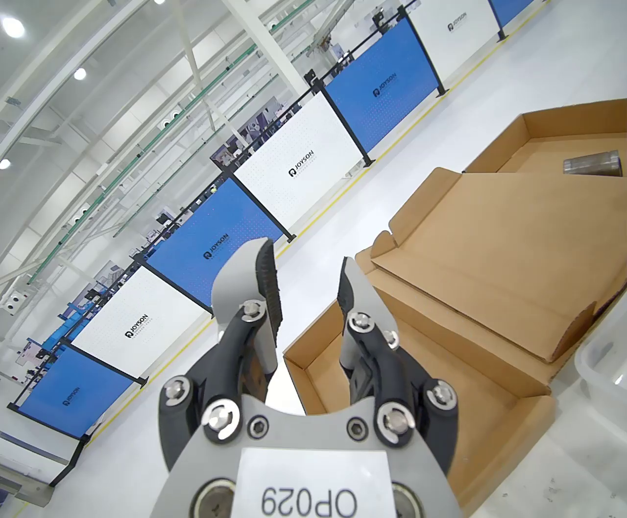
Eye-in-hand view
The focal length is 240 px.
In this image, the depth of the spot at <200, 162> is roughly 3.75 metres.
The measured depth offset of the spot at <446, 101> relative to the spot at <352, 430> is 2.74 metres.
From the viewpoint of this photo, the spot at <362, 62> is 2.63 metres away.
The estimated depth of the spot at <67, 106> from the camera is 2.77 metres.
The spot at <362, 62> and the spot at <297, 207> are 1.84 metres apart.
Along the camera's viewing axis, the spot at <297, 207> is 3.07 metres out.
